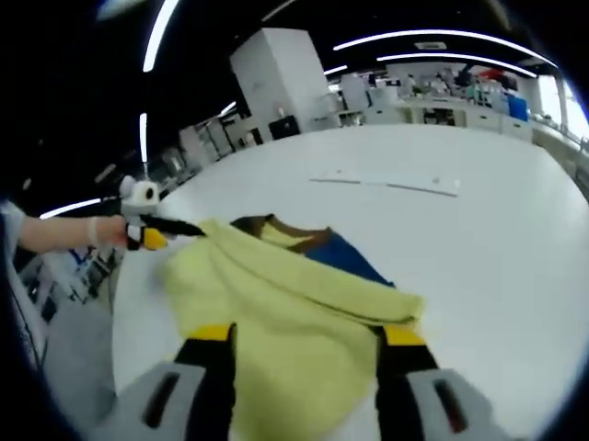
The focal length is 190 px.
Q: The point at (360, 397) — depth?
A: About 0.093 m
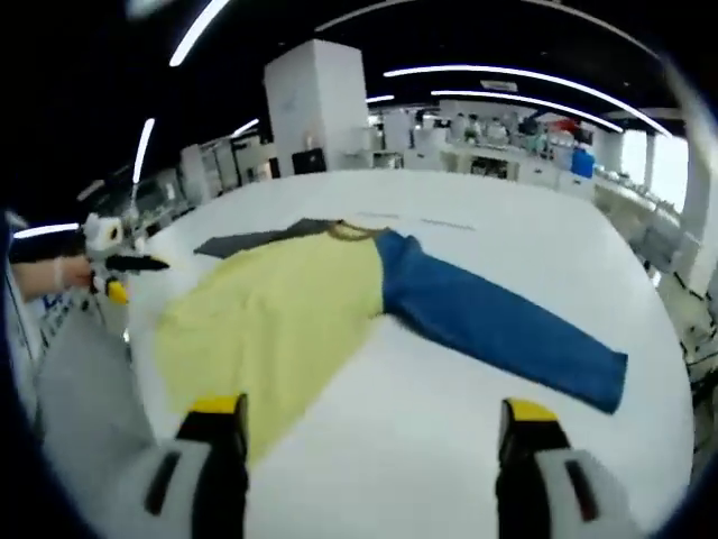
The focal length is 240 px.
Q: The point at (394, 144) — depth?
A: About 2.188 m
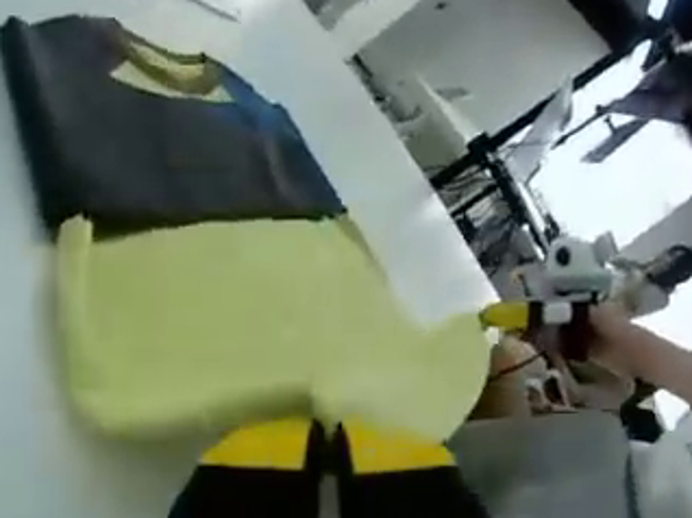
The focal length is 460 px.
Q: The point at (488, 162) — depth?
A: About 1.057 m
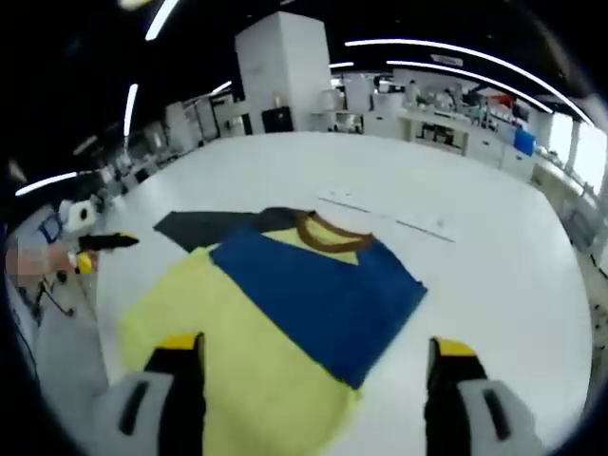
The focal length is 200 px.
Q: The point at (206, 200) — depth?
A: About 0.509 m
